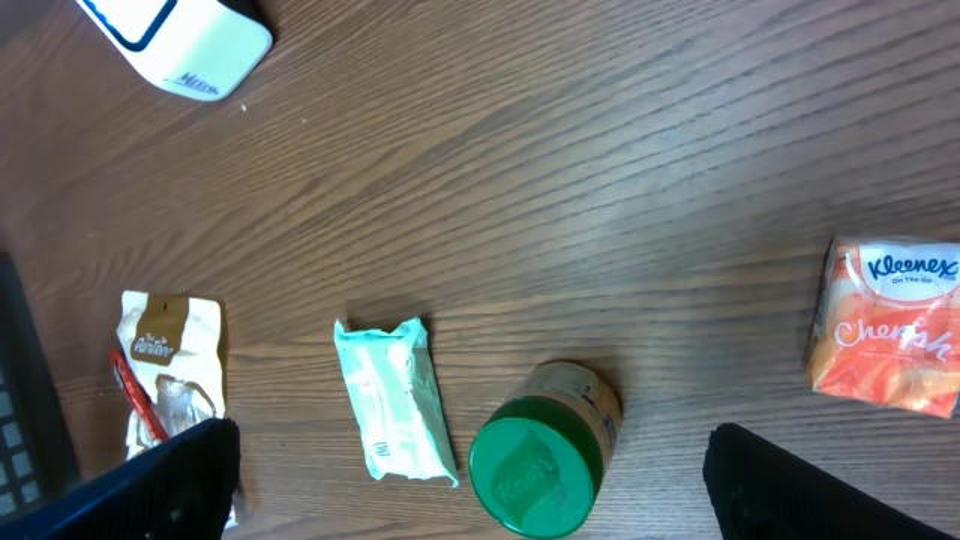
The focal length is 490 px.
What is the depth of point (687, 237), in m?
0.27
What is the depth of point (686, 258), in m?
0.27
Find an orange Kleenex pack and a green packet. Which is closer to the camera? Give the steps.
Orange Kleenex pack: pixel (885, 351), depth ~ 21.3 cm
Green packet: pixel (384, 359), depth ~ 33.3 cm
Compare the depths: 21.3 < 33.3
Closer to the camera: orange Kleenex pack
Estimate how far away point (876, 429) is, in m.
0.24
